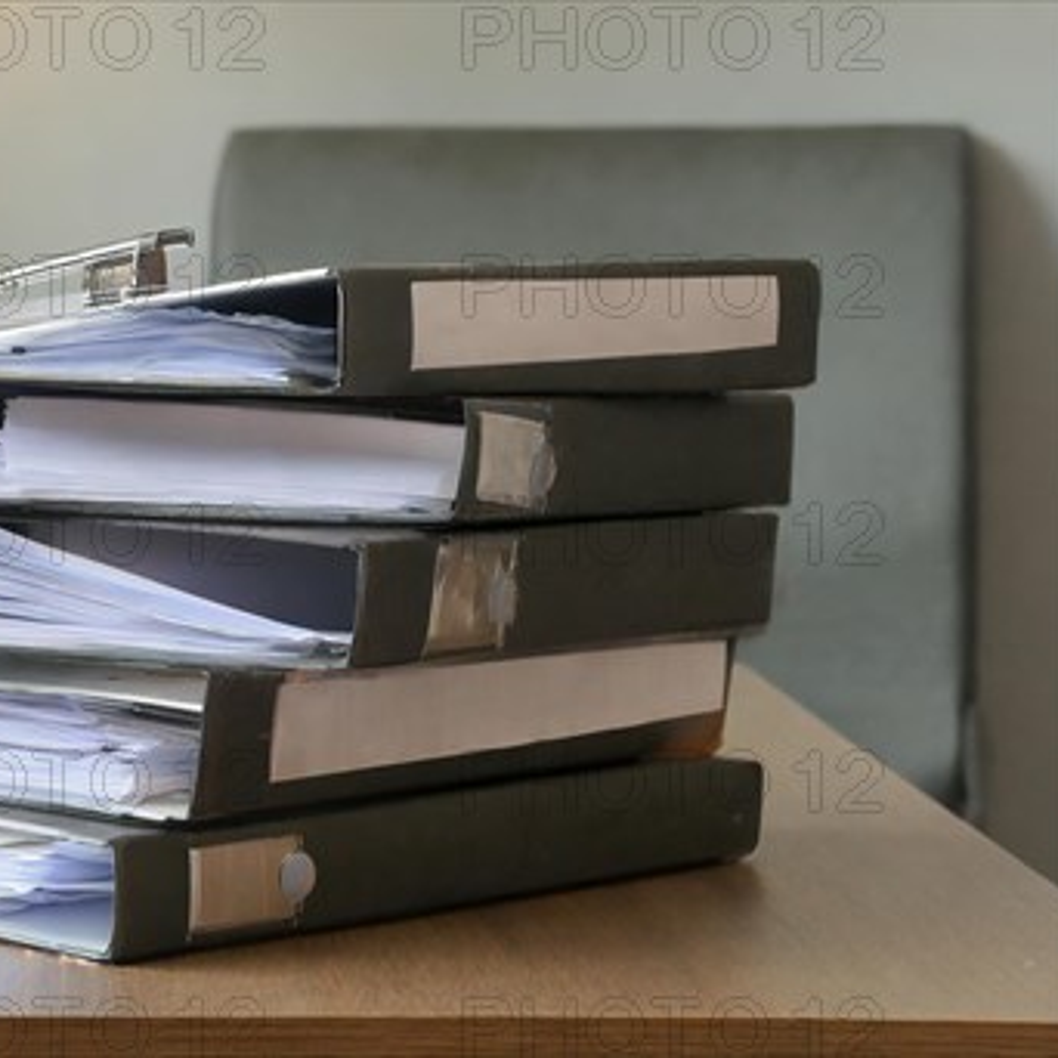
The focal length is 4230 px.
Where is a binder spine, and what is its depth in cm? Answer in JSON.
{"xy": [453, 849], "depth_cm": 162.2}
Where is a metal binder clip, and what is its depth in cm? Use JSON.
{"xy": [100, 270], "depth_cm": 163.3}
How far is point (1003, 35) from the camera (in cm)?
326.0
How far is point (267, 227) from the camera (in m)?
3.184
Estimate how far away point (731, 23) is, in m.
3.336
